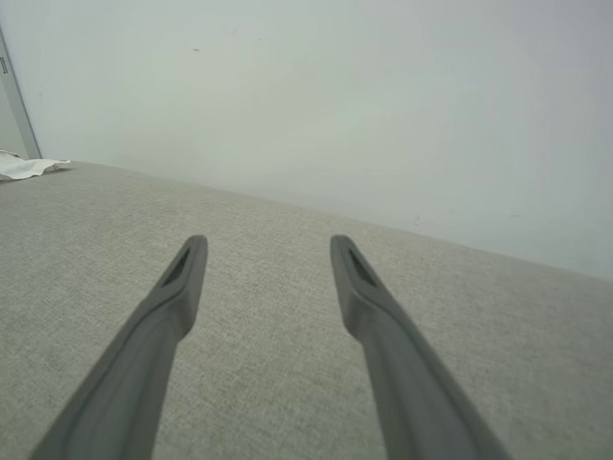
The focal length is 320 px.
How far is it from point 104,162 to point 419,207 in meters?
0.695

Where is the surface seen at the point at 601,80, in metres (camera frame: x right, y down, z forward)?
(0.303, -0.154, 0.339)

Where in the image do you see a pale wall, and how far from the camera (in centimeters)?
(338, 95), 43.9 centimeters

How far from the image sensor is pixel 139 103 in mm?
573

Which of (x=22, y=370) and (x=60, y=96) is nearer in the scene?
(x=22, y=370)

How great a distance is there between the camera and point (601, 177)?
1.231ft

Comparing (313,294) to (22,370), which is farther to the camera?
(313,294)

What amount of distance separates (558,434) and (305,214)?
9.45 inches

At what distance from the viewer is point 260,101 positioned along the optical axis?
0.482 meters

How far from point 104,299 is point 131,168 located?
1.901 feet

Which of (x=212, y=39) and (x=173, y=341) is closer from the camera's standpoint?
(x=173, y=341)

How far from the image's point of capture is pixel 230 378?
0.147 m

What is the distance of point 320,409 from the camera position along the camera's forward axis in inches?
5.47

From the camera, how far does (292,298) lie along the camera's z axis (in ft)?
0.654

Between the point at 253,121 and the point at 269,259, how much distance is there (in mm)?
336

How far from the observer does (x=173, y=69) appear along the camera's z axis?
51.4 cm

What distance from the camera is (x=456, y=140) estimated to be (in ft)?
1.351

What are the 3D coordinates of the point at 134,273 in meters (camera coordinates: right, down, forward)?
(-0.121, 0.031, 0.207)
